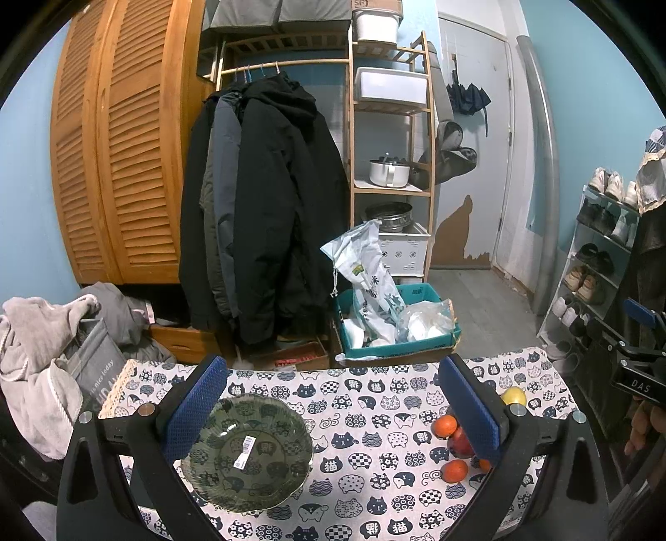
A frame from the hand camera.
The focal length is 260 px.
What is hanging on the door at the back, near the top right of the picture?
A dark folded umbrella.
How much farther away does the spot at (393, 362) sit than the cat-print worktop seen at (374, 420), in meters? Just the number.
0.247
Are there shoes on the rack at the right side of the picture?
Yes, several pairs.
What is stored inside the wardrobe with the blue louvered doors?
The louvered doors are orange-brown wood, and they're closed.
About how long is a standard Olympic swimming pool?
An Olympic swimming pool is 50 metres long.
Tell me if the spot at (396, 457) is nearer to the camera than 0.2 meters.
No.
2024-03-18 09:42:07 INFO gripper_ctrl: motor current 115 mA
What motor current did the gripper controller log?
The gripper controller logged a motor current of 115 mA.
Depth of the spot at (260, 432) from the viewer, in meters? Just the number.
0.426
